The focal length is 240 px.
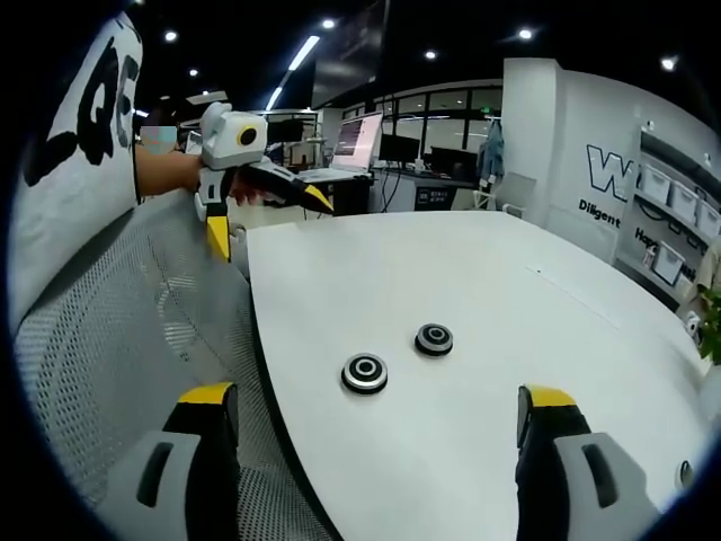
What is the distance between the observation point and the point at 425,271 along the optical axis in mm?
433

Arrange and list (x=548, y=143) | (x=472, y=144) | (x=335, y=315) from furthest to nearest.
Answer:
(x=472, y=144) > (x=548, y=143) > (x=335, y=315)

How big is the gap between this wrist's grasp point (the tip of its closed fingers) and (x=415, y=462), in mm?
94

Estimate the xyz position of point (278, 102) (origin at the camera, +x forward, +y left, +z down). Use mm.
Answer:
(3500, 1814, -3431)

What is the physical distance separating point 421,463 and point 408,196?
2.209m

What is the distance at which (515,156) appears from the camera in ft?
6.169

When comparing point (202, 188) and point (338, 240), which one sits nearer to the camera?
point (202, 188)

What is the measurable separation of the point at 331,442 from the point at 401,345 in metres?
0.138

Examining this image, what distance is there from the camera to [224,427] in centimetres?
6.9

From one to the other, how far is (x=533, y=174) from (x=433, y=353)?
7.953ft

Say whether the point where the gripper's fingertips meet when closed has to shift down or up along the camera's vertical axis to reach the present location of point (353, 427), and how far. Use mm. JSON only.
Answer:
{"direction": "down", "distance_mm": 66}

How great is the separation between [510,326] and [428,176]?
6.898 feet

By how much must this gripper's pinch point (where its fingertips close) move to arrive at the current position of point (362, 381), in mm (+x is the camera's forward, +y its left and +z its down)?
(80, 12, 34)

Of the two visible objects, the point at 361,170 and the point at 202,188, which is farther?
the point at 361,170

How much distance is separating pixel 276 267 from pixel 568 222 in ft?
4.287

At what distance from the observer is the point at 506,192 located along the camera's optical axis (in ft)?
6.741

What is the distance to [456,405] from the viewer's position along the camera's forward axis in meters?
0.196

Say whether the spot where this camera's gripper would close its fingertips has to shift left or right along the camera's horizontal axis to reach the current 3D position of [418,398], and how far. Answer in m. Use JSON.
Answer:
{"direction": "right", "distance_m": 0.041}

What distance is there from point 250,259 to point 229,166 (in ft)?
0.746

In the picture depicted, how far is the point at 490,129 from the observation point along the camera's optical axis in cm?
185.1

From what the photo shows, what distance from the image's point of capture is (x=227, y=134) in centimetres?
19.6

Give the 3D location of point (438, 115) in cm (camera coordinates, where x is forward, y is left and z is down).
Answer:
(314.5, -109.8, -263.4)

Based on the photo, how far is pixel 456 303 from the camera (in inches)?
13.71

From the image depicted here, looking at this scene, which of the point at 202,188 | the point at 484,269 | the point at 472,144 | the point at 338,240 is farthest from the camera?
the point at 472,144

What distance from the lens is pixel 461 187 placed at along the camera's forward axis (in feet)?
7.182

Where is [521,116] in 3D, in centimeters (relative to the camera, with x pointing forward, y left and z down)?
(165.4, -151.4, -162.4)

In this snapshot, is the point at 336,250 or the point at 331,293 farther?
the point at 336,250
